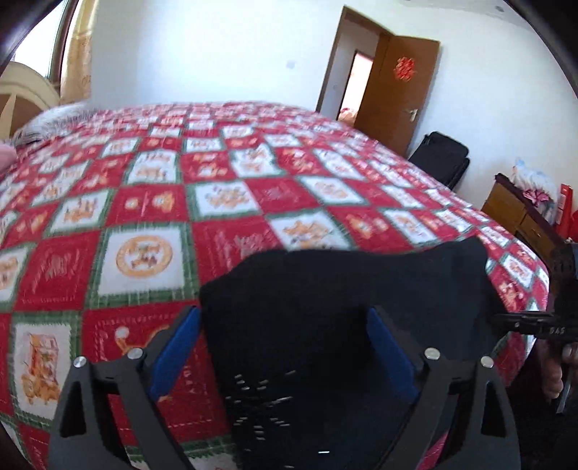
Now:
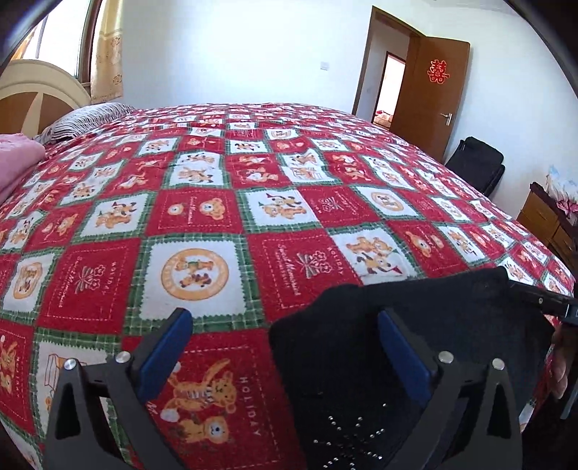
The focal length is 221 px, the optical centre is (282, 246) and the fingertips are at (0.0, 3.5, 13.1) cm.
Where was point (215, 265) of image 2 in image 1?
[161, 248]
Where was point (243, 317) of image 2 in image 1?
[182, 290]
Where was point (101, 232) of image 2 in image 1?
[68, 227]
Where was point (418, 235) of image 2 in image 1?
[360, 218]
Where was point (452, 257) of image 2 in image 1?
[396, 238]
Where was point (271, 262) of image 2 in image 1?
[210, 245]
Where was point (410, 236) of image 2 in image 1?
[350, 219]
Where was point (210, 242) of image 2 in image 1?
[159, 230]
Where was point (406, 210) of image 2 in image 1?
[350, 197]
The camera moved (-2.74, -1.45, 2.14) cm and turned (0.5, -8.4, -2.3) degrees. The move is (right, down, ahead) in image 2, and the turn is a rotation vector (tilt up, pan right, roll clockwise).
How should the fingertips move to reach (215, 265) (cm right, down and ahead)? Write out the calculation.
Same point in image 1: (161, 248)
Lens distortion: large, but it mostly cancels out here
Corrected for the turn = (161, 248) rotated by (-0.5, 8.4, 2.3) degrees = (200, 246)
Disparity in y = 246 - 265 = -19 px
Pixels from centre = 246 - 246 = 0 px
Depth = (focal length * move down - pixels from centre * move ahead) / disparity = (221 * (-1.45) - 0 * 2.14) / (-19) = (-320.45 - 0) / (-19) = -320.45 / (-19) = 16.9 cm
Right of the camera = (x - centre x) * depth / focal length = (215 - 282) * 16.9 / 221 = -5.1 cm
Down from the camera = (y - centre y) * depth / focal length = (265 - 246) * 16.9 / 221 = 1.5 cm
Offset = (right, down, depth) - fingertips = (-5.1, 1.5, 16.9) - (0.0, 3.5, 13.1) = (-5.1, -2.0, 3.8) cm
Between the fingers? no
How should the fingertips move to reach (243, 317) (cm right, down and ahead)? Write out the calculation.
Same point in image 1: (182, 290)
Lens distortion: small
Corrected for the turn = (182, 290) rotated by (-0.5, 8.4, 2.3) degrees = (217, 286)
Disparity in y = 286 - 317 = -31 px
Pixels from centre = 286 - 246 = 40 px
Depth = (focal length * move down - pixels from centre * move ahead) / disparity = (221 * (-1.45) - 40 * 2.14) / (-31) = (-320.45 - 85.6) / (-31) = -406.05 / (-31) = 13.1 cm
Right of the camera ~ -2.4 cm
Down from the camera ~ 4.4 cm
Offset = (right, down, depth) - fingertips = (-2.4, 4.4, 13.1) - (0.0, 3.5, 13.1) = (-2.4, 0.9, 0.0) cm
Between the fingers? maybe
